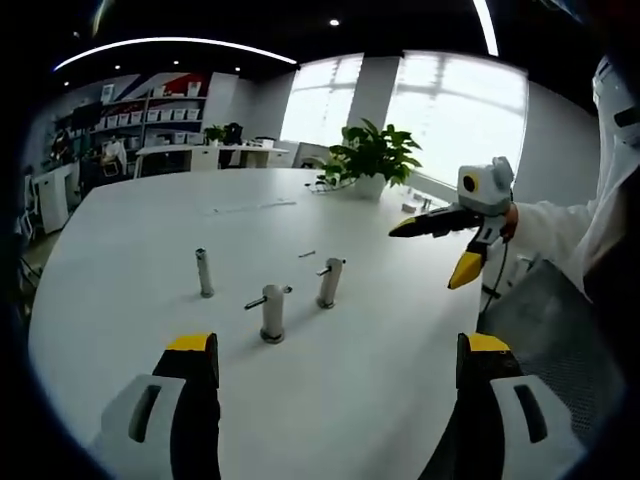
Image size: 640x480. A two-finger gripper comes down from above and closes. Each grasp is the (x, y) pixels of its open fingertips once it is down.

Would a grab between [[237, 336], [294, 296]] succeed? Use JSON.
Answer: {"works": true}

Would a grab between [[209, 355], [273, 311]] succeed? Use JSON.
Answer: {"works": false, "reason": "finger_hits_object"}

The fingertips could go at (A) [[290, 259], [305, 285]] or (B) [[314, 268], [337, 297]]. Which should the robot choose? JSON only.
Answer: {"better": "B", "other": "misses"}

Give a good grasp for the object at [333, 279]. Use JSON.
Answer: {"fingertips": [[320, 268], [337, 296]]}

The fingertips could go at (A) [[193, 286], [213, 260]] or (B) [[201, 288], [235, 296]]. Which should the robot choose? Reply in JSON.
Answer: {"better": "A", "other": "misses"}

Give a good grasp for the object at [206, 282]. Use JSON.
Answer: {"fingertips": [[190, 274], [217, 270]]}

